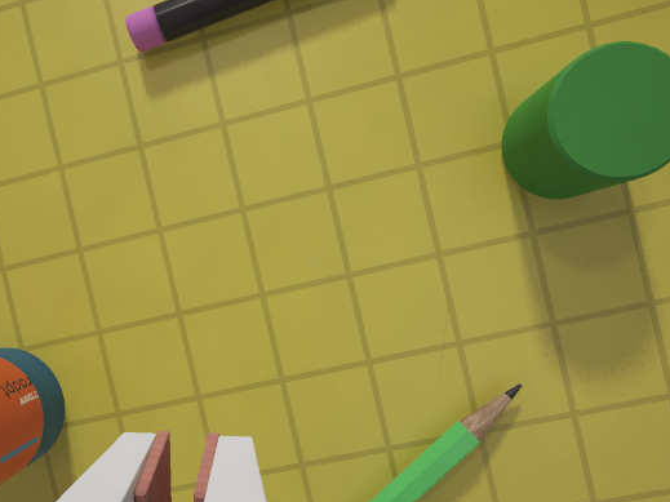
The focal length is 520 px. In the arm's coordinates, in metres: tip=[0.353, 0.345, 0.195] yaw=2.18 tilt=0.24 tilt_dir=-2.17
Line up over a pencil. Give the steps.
Pencil: at (396, 498)
Spot straight below the gripper: (261, 360)
Error right in the image ≈ 0.046 m
Error up in the image ≈ -0.041 m
Image right, in the arm's axes = (cos(yaw), sin(yaw)) = (cos(2.18), sin(2.18)) = (-0.572, 0.820)
Image up, in the arm's axes = (-sin(yaw), cos(yaw)) = (-0.820, -0.572)
Move = error right × image right + error up × image up = 0.046 × (-0.572, 0.820) + (-0.041) × (-0.820, -0.572) = (0.007, 0.061) m
New position = tip + move = (0.353, 0.345) + (0.007, 0.061) = (0.360, 0.406) m
Length of the move = √(0.007² + 0.061²) = 0.061 m
Lined up before moving (within 0.02 m)? 0.061 ≥ 0.02, so no
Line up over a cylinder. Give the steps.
Cylinder: at (594, 123)
Spot straight below the gripper: (261, 360)
Error right in the image ≈ 0.087 m
Error up in the image ≈ 0.072 m
Image right, in the arm's axes = (cos(yaw), sin(yaw)) = (cos(2.18), sin(2.18)) = (-0.572, 0.820)
Image up, in the arm's axes = (-sin(yaw), cos(yaw)) = (-0.820, -0.572)
Move = error right × image right + error up × image up = 0.087 × (-0.572, 0.820) + 0.072 × (-0.820, -0.572) = (-0.109, 0.030) m
New position = tip + move = (0.353, 0.345) + (-0.109, 0.030) = (0.244, 0.375) m
Length of the move = √((-0.109)² + 0.030²) = 0.113 m
Lined up before moving (within 0.02 m)? 0.113 ≥ 0.02, so no
